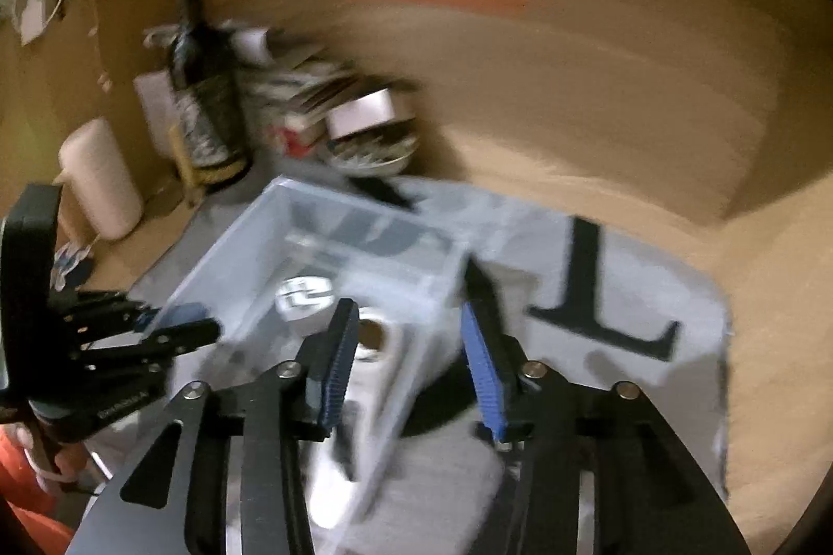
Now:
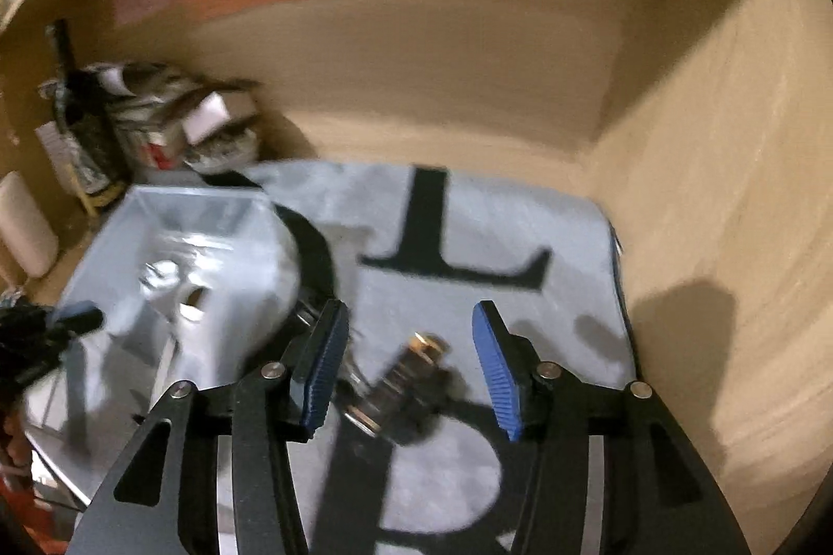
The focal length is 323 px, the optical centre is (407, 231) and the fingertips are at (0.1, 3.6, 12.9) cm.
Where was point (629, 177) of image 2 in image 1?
[750, 270]
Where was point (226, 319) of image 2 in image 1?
[396, 361]
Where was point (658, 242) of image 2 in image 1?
[764, 337]
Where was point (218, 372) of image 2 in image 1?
[377, 417]
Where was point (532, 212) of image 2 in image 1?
[671, 284]
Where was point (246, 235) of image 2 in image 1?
[399, 257]
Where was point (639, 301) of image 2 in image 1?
[738, 383]
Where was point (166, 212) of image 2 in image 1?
[303, 212]
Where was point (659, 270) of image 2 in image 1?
[759, 361]
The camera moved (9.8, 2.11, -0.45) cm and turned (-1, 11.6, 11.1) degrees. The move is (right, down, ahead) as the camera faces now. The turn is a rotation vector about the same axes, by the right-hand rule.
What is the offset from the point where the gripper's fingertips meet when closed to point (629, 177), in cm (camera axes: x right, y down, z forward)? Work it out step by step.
In image 1: (750, 270)
Lens distortion: too large to triangulate
Depth ~ 25.3 cm
Right of the camera ~ 21.2 cm
Down from the camera ~ -5.1 cm
Offset = (right, down, depth) - fingertips = (21.2, -5.1, 25.3) - (0.1, 3.6, 12.9) = (21.1, -8.7, 12.4) cm
Between the fingers? no
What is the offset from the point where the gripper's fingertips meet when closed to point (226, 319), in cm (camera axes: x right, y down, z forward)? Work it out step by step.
In image 1: (396, 361)
Lens distortion: too large to triangulate
Depth ~ 19.8 cm
Right of the camera ~ -13.0 cm
Down from the camera ~ 6.3 cm
Offset = (right, down, depth) - fingertips = (-13.0, 6.3, 19.8) - (0.1, 3.6, 12.9) = (-13.1, 2.7, 6.9) cm
Between the fingers? no
